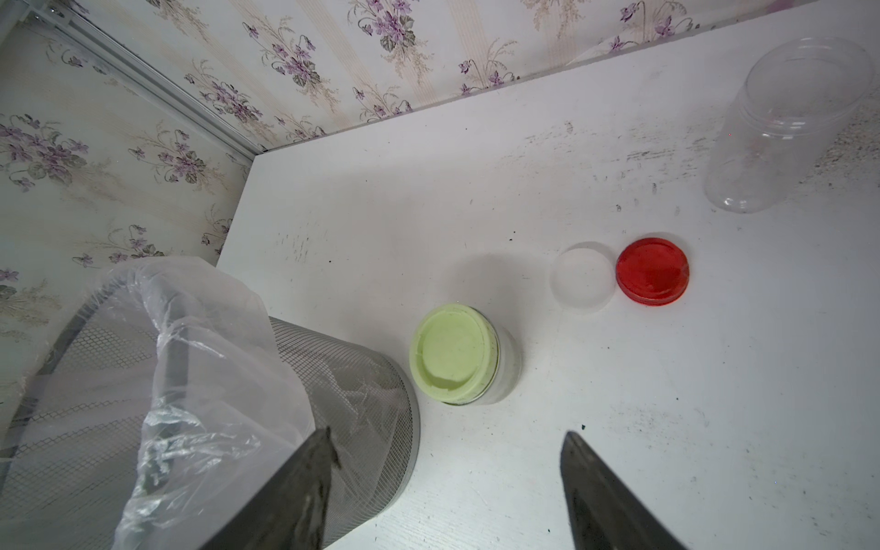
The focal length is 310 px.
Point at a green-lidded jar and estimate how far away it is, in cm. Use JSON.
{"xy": [465, 361], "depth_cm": 26.6}
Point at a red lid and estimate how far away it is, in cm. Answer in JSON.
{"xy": [652, 262], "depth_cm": 30.9}
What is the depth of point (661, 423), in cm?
27.5
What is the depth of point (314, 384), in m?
0.261
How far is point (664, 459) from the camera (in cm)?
26.7
